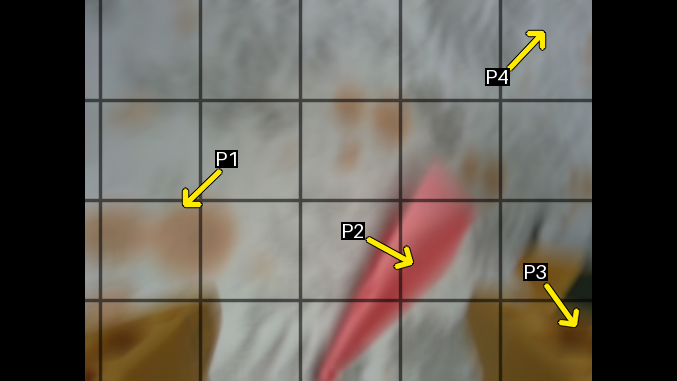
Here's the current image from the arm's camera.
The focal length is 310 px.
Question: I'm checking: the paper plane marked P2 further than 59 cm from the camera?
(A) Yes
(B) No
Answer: B

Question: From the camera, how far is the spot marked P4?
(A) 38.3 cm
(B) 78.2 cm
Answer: A

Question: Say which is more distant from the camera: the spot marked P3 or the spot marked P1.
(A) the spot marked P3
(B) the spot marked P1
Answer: B

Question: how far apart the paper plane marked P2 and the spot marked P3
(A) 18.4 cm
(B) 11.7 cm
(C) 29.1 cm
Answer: A

